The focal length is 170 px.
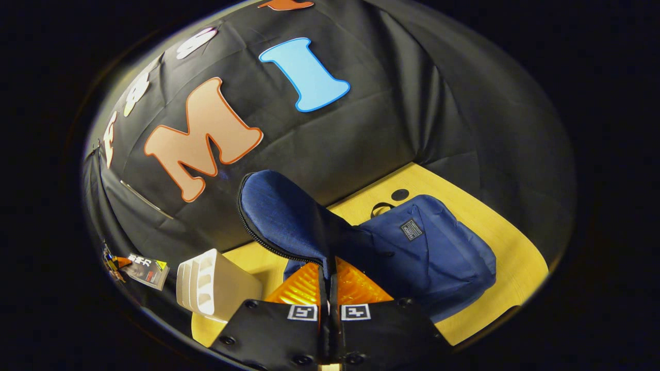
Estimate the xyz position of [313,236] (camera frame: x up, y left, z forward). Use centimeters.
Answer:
(-4.3, 1.4, 12.8)

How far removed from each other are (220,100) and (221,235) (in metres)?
0.584

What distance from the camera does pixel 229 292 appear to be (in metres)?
0.269

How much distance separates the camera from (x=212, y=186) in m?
0.437

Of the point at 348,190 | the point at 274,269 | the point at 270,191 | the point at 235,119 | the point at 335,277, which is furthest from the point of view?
the point at 348,190

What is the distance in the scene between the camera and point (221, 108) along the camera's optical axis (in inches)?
13.32

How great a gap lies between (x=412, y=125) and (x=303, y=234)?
55.1 centimetres

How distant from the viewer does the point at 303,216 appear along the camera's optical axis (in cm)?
14.2

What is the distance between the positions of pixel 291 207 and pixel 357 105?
0.430m

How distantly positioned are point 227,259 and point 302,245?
0.394m

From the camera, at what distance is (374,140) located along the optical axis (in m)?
0.495

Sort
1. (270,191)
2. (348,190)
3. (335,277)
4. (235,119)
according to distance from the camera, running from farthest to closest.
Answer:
(348,190)
(235,119)
(270,191)
(335,277)

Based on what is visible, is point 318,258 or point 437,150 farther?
point 437,150

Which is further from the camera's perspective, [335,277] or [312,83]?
[312,83]

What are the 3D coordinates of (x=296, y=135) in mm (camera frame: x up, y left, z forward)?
(178, 96, 442)

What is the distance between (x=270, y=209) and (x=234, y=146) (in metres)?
0.393

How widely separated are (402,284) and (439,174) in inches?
20.04

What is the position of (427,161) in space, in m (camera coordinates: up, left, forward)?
(0.131, -0.388, 0.566)

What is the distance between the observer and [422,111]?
44.2 cm

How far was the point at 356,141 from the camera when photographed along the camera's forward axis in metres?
0.485

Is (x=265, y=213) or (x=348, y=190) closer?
(x=265, y=213)

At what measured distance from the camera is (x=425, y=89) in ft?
1.285

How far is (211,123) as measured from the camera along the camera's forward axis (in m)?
0.346
